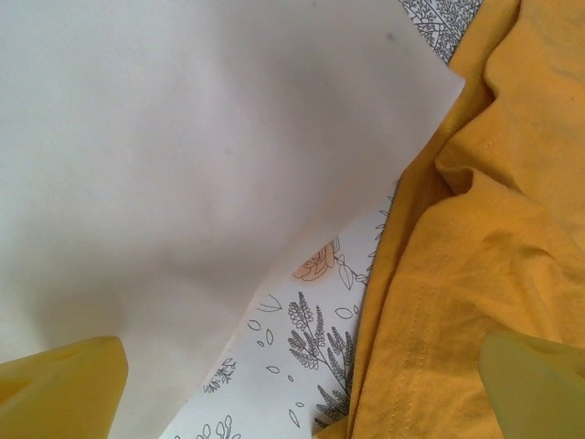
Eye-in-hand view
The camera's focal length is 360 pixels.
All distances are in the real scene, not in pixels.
The spot at (257,57) and the spot at (181,303) are 3.3 inches apart.
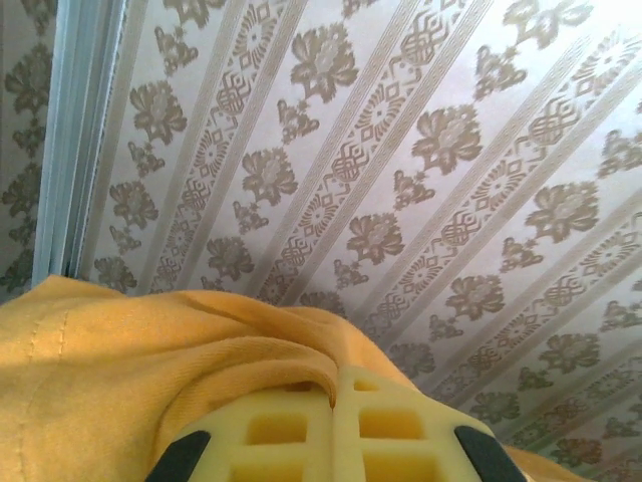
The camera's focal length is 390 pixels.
The spot at (607,388) and the spot at (270,415) are 22.8 inches apart.
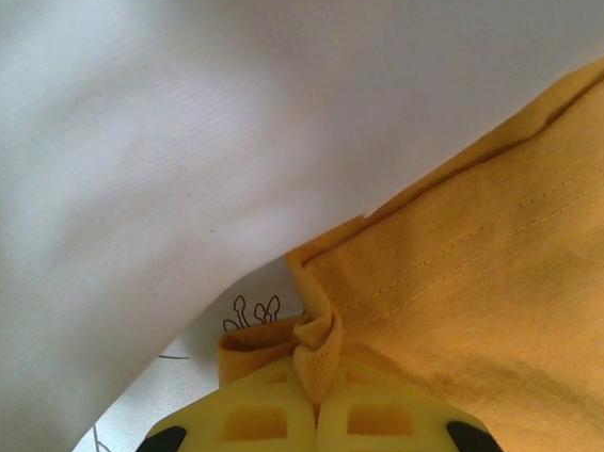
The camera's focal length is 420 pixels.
The spot at (271,446) and the spot at (353,145) are 1.8 inches apart.
